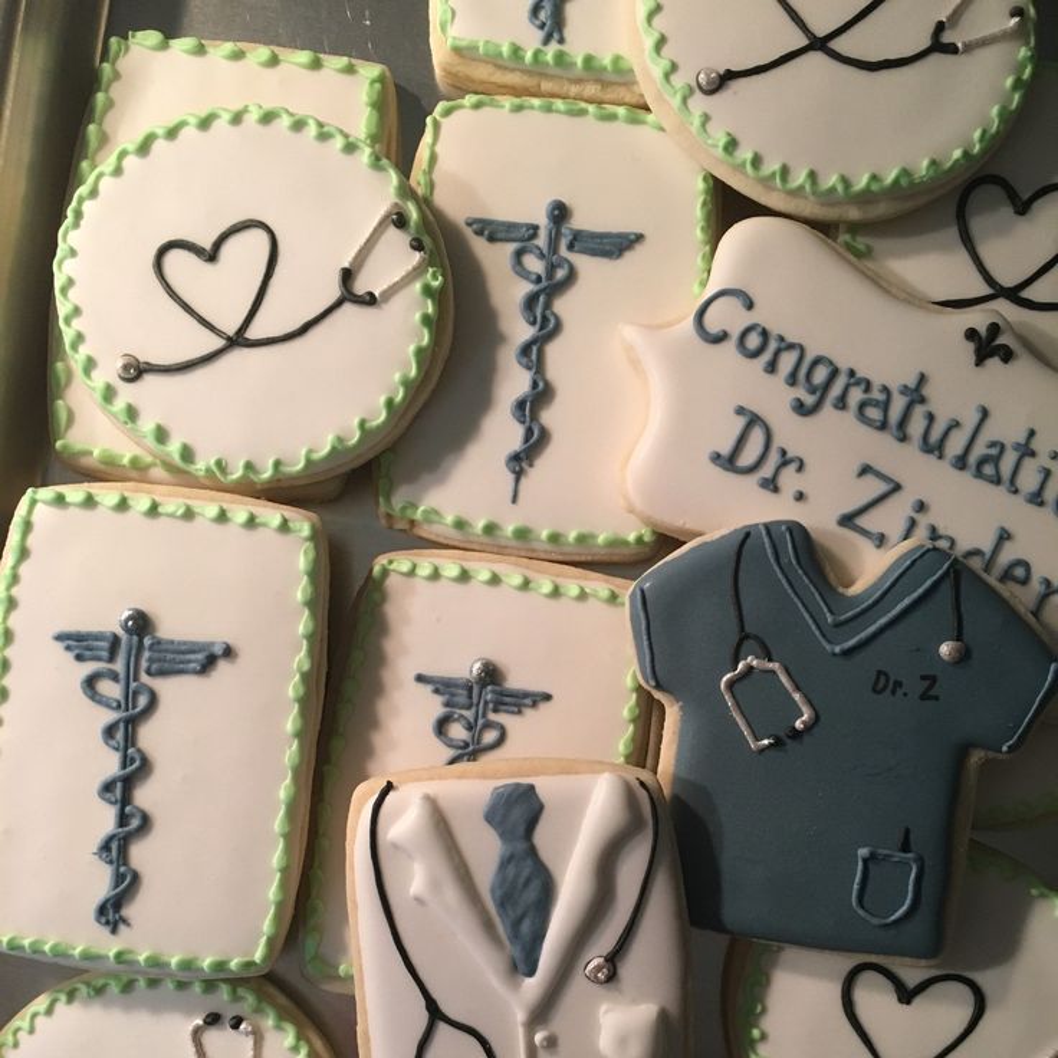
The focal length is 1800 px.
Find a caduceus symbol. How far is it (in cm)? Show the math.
Location: (124, 725)
Endpoints: (109, 929), (141, 610)
Apparent size = √((141 − 109)² + (929 − 610)²) = 321 px
Actual size ≈ 6.7 cm
Depth = focal length × actual size / apparent size = 1800 × 6.7 / 321 = 37.6 cm
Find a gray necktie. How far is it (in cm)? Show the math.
Location: (519, 873)
Endpoints: (512, 782), (529, 976)
Apparent size = √((529 − 512)² + (976 − 782)²) = 195 px
Actual size ≈ 3.9 cm
Depth = focal length × actual size / apparent size = 1800 × 3.9 / 195 = 36.0 cm
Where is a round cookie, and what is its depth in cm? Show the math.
Location: (253, 298)
Endpoints: (75, 197), (426, 393)
Apparent size = √((426 − 75)² + (393 − 197)²) = 402 px
Actual size ≈ 8.5 cm
Depth = focal length × actual size / apparent size = 1800 × 8.5 / 402 = 38.1 cm
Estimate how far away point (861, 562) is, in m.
0.373
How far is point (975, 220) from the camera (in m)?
0.389
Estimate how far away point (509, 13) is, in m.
0.390
